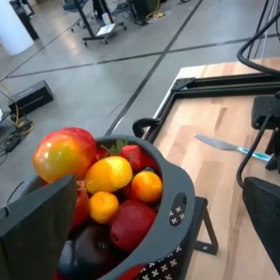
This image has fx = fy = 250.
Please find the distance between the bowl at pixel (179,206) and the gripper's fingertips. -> 12.3 cm.
